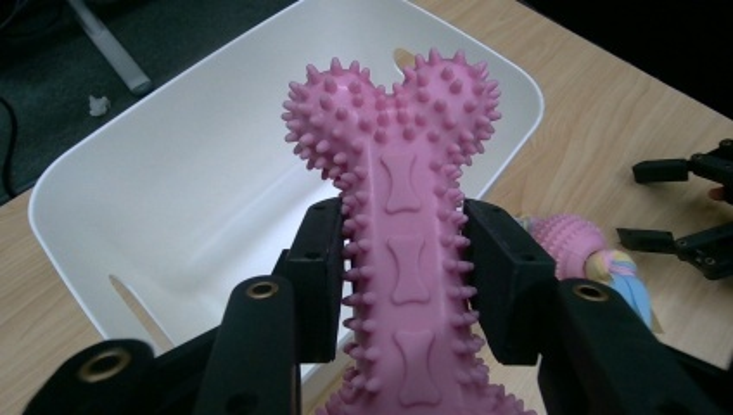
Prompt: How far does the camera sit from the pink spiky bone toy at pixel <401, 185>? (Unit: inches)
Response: 3.5

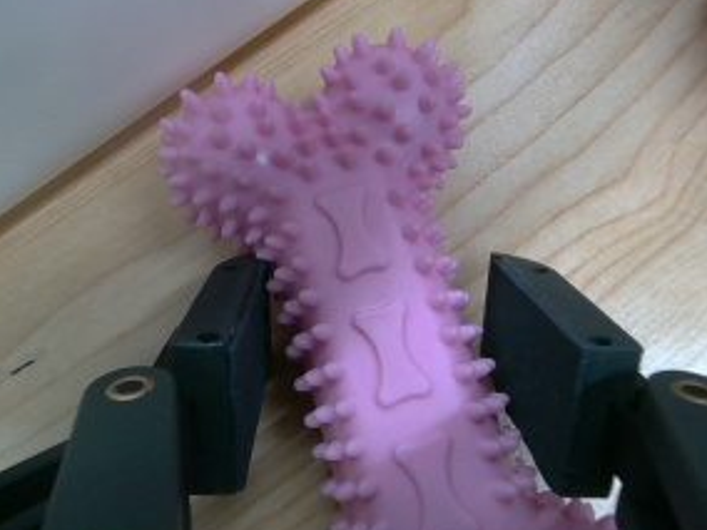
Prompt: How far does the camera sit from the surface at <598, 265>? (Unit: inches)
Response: 4.6

